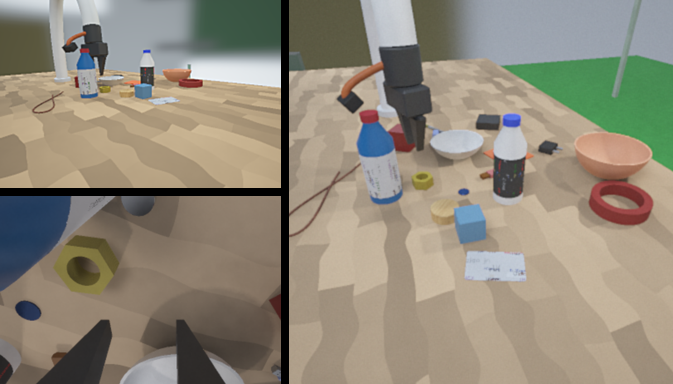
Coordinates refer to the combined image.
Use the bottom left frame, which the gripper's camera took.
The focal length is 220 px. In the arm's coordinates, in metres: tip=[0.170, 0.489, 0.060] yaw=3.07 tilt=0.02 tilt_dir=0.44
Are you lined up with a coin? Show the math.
Coin: pixel (138, 198)
Going straight down, the gripper lands at: (152, 275)
Gap right in the image ~ -0.007 m
Gap up in the image ~ 0.062 m
Image right, in the arm's axes = (cos(yaw), sin(yaw)) = (cos(3.07), sin(3.07)) = (-0.997, 0.072)
Image up, in the arm's axes = (-sin(yaw), cos(yaw)) = (-0.072, -0.997)
Move = gap right * image right + gap up * image up = -0.007 * (-0.997, 0.072) + 0.062 * (-0.072, -0.997) = (0.003, -0.062) m
Goal = tip + move = (0.170, 0.489) + (0.003, -0.062) = (0.173, 0.427) m
Distance to move = sqrt(0.003**2 + (-0.062)**2) = 0.062 m
Lined up (within 0.02 m)? 0.062 >= 0.02, so no
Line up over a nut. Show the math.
Nut: pixel (79, 274)
Going straight down, the gripper lands at: (152, 275)
Gap right in the image ~ -0.057 m
Gap up in the image ~ 0.006 m
Image right, in the arm's axes = (cos(yaw), sin(yaw)) = (cos(3.07), sin(3.07)) = (-0.997, 0.072)
Image up, in the arm's axes = (-sin(yaw), cos(yaw)) = (-0.072, -0.997)
Move = gap right * image right + gap up * image up = -0.057 * (-0.997, 0.072) + 0.006 * (-0.072, -0.997) = (0.056, -0.010) m
Goal = tip + move = (0.170, 0.489) + (0.056, -0.010) = (0.226, 0.479) m
Distance to move = sqrt(0.056**2 + (-0.010)**2) = 0.057 m
Lined up to begin with (within 0.02 m)? 0.057 >= 0.02, so no
